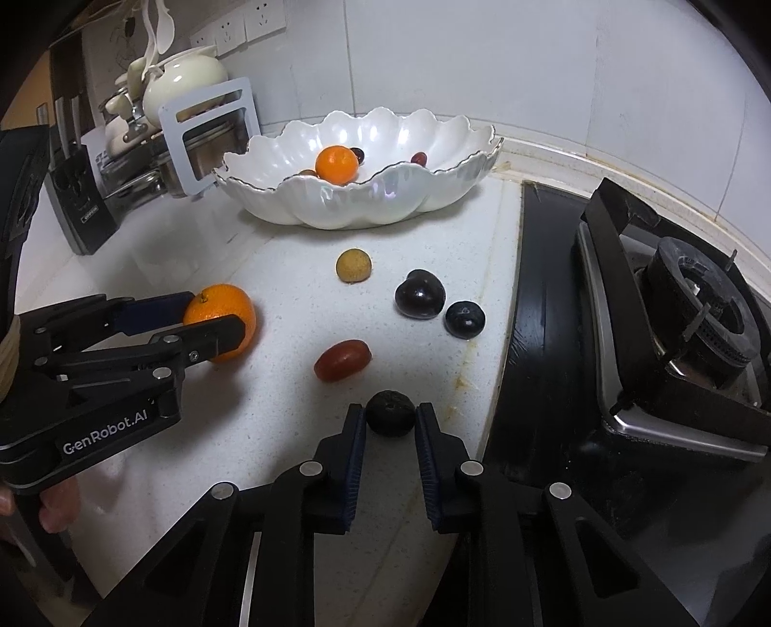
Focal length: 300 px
**Question:** How wide does the tan longan seen at x=353, y=265 measure?
**Answer:** 0.9 inches

**Question:** How wide is the red grape tomato seen at x=343, y=358 where the fingers would close on it?
**Answer:** 0.7 inches

**Question:** Who's farther from the camera here, the red grape tomato seen at x=343, y=358 or the tan longan seen at x=353, y=265?
**Answer:** the tan longan

**Question:** What is the true length of the red grape tomato seen at x=343, y=358, not its size in pixels?
**Answer:** 1.2 inches

**Question:** How much distance separates the camera from the small dark wrinkled fruit seen at x=390, y=413?
**Answer:** 4.9 inches

